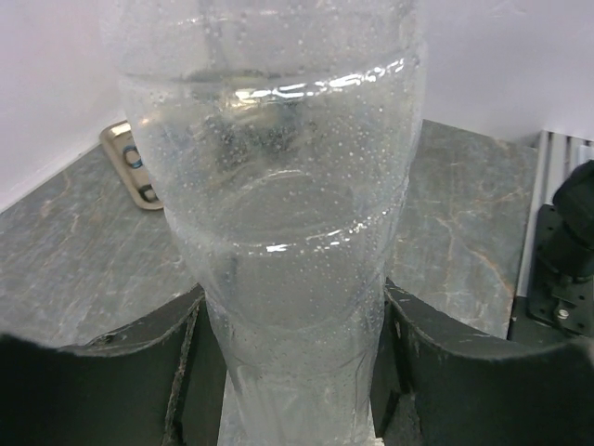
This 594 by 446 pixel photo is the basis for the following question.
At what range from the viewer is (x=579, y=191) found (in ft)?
1.235

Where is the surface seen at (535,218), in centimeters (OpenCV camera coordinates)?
(33.9, -0.8, 52.3)

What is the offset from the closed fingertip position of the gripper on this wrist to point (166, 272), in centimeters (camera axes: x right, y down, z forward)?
(-17.5, 4.4, 32.4)

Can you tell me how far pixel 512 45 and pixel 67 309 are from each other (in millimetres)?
758

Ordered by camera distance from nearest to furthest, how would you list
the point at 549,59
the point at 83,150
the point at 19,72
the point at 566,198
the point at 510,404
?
the point at 510,404, the point at 566,198, the point at 19,72, the point at 549,59, the point at 83,150

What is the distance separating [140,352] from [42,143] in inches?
26.89

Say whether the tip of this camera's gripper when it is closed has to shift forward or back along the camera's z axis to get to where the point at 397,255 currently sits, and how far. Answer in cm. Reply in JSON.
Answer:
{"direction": "forward", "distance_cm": 33.8}

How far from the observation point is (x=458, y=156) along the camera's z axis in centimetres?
62.0

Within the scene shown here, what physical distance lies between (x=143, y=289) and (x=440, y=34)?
62.2 cm

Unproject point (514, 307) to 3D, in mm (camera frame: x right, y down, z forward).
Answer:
(257, 100, 436)

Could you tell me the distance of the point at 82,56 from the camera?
23.84 inches

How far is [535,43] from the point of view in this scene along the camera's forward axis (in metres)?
0.573

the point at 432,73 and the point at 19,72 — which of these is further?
the point at 432,73

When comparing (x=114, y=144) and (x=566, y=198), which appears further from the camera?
(x=114, y=144)

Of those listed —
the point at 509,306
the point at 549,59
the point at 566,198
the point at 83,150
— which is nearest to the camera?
the point at 566,198

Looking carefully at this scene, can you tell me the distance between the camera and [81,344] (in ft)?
1.349

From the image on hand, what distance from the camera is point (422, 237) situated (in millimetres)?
507

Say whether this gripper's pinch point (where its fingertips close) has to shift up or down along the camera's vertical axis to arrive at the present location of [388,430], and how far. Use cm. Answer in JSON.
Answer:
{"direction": "down", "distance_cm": 4.0}

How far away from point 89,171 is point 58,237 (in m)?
0.141

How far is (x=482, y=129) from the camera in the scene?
70.1 centimetres

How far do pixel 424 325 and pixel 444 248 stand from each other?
1.447 ft

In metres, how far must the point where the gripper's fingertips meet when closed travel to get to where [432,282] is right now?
0.357

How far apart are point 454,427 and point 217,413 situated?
7.8 centimetres

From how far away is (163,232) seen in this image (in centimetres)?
51.7

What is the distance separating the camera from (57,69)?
1.895ft

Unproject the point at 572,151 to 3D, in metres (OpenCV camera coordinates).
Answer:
(0.468, -0.126, 0.625)

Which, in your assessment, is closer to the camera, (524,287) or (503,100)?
(524,287)
